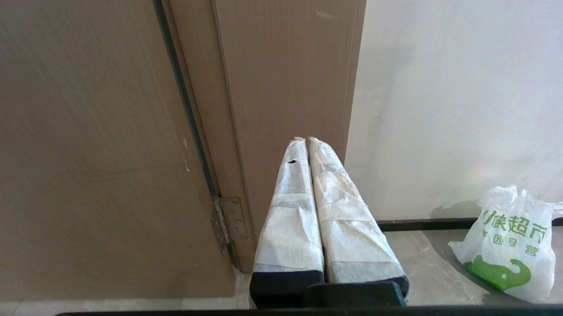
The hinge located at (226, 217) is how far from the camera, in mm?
The depth is 666 millimeters.

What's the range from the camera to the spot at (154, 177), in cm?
That's 47.9 centimeters.

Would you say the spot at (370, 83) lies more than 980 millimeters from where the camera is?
Nope

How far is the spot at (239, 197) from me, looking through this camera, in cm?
It's roughly 61.6 centimeters from the lens.

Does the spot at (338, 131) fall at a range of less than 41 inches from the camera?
Yep

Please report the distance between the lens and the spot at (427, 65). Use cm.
Roughly 57.8 centimeters.

